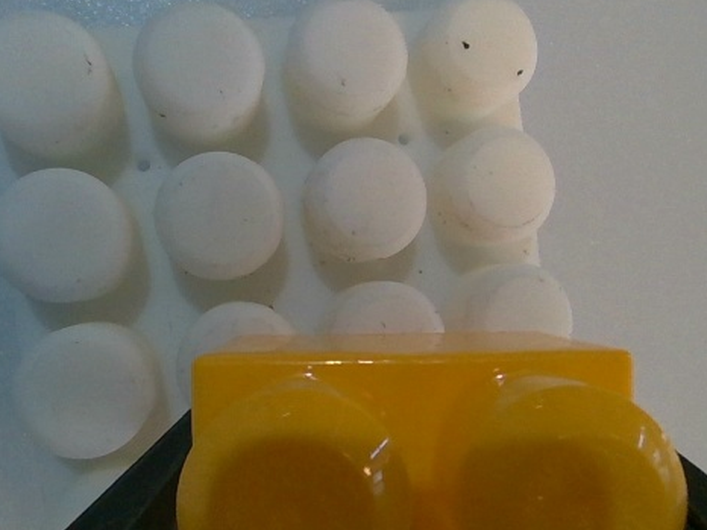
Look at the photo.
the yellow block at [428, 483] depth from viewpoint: 74 millimeters.
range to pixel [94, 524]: 68 millimeters.
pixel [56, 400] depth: 117 millimeters.
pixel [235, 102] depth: 125 millimeters.
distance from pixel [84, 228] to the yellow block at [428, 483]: 84 millimeters.
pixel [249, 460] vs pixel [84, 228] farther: Pixel [84, 228].
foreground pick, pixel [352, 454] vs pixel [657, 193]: Pixel [352, 454].
